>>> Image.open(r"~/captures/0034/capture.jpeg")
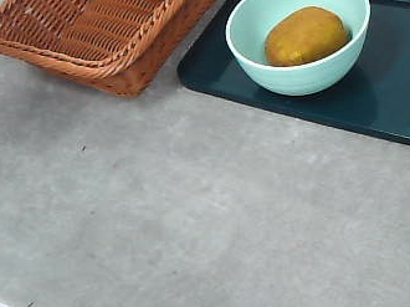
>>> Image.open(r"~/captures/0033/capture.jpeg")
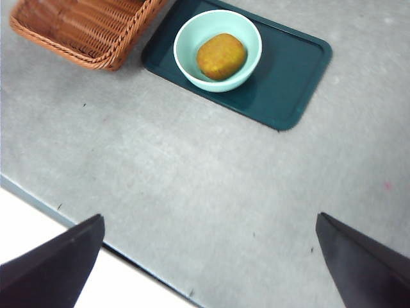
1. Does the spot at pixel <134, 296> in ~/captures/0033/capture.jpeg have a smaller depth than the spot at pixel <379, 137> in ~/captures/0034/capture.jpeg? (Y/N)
Y.
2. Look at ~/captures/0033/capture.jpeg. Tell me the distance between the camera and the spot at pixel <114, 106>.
447 millimetres.
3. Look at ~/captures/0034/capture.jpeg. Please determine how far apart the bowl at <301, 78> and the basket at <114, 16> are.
265 millimetres.
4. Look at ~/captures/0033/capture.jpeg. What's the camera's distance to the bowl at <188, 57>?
423 millimetres.
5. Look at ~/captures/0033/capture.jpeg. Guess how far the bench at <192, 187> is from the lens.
404 millimetres.
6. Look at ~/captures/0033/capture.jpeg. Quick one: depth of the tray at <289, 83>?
432 millimetres.
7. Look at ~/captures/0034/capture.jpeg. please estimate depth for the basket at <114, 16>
634 millimetres.
